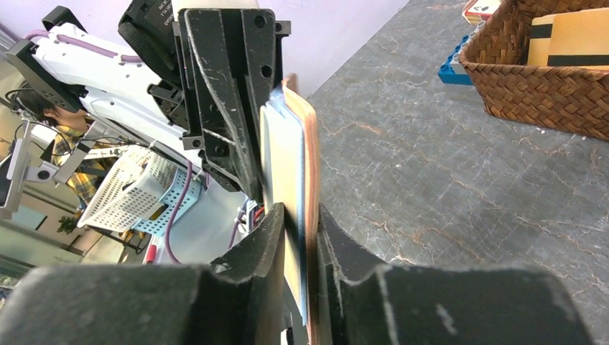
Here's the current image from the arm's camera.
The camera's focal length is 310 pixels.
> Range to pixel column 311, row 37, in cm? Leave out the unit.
70.7
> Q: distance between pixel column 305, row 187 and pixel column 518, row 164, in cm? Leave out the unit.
26.4
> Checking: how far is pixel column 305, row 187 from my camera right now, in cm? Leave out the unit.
10.9
